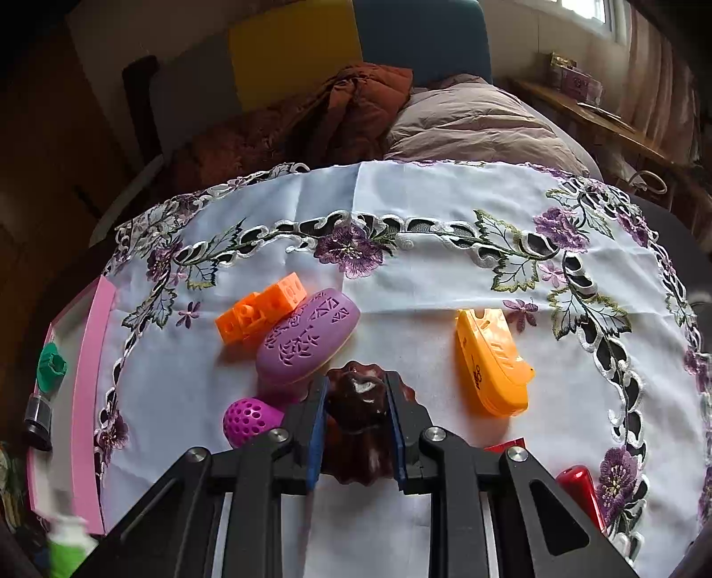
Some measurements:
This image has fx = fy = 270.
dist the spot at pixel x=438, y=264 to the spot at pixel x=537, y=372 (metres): 0.109
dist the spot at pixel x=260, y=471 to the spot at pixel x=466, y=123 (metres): 0.498
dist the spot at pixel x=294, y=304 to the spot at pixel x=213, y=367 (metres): 0.080
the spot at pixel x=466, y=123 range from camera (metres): 0.344
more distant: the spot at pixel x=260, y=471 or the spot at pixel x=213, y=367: spot at pixel x=213, y=367
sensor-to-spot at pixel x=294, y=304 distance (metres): 0.169
